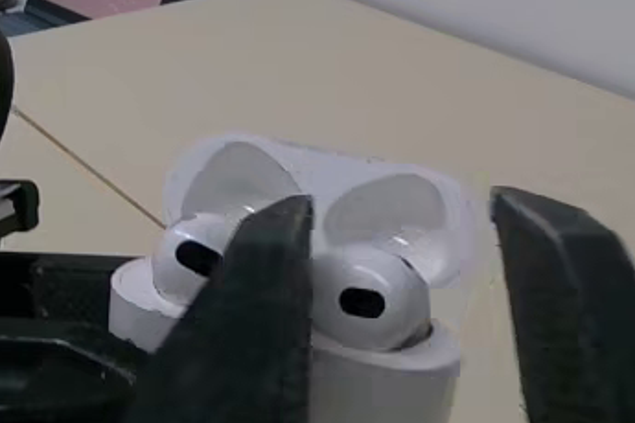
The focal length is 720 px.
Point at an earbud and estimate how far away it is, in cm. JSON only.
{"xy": [372, 306], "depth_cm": 9.5}
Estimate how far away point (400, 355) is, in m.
0.096
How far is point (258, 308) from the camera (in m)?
0.069
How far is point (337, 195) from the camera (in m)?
0.106
